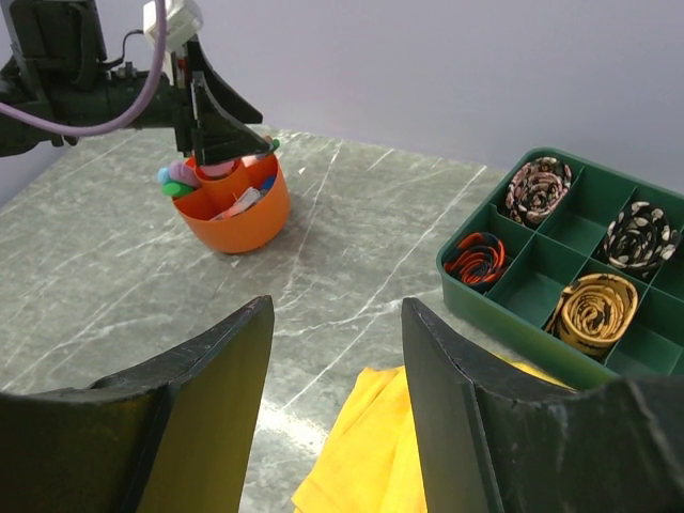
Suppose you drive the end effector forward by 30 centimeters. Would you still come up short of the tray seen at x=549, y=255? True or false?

False.

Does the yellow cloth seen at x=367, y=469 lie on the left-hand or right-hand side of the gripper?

Right.

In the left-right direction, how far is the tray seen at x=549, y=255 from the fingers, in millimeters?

230 millimeters right.

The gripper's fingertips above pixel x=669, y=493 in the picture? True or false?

True.

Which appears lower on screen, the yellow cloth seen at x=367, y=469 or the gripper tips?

The yellow cloth seen at x=367, y=469.

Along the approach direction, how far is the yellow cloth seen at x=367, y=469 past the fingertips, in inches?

Approx. 0.6 inches.

